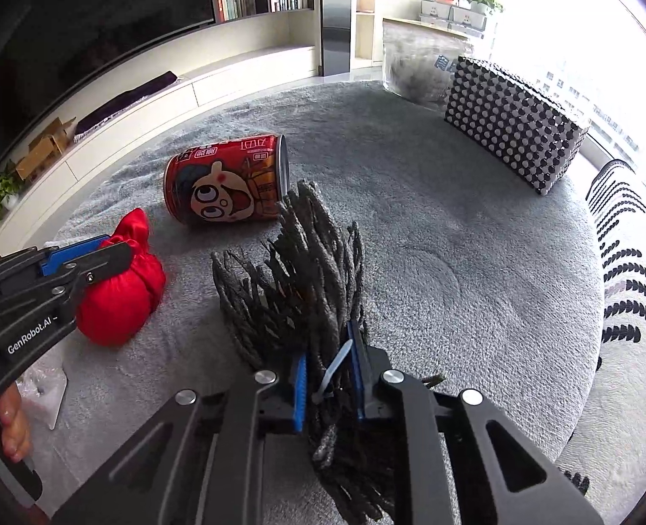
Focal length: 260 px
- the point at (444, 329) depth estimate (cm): 15
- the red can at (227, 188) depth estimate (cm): 16
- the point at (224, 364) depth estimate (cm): 14
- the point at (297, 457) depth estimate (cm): 11
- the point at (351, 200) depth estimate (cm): 21
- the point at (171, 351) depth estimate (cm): 14
